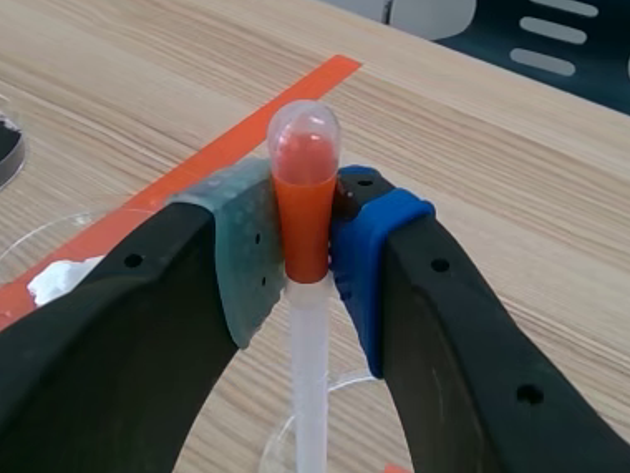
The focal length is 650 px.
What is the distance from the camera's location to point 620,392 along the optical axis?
9.82 inches

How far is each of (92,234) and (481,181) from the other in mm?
192

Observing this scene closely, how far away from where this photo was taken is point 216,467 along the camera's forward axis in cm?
21.8

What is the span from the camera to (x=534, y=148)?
363mm

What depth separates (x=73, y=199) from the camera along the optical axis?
0.981 ft

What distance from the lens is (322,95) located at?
38.1 centimetres

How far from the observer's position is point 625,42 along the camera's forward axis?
0.946 metres

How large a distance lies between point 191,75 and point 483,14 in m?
0.761

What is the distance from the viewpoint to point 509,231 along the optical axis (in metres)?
0.310

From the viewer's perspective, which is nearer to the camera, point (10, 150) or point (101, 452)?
point (101, 452)

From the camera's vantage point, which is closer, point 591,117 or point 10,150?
point 10,150

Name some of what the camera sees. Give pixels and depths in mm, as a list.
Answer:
- orange-red bulb (305, 216): 105 mm

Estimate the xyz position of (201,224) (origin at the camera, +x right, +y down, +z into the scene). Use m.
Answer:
(-0.015, -0.002, 0.091)

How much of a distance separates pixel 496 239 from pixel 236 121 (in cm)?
15.2

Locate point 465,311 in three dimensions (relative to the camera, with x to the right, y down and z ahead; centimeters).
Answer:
(1.7, 0.9, 7.5)

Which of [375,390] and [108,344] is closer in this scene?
[108,344]

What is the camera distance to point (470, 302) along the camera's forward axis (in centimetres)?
7.6

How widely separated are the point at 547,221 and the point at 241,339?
0.248 meters
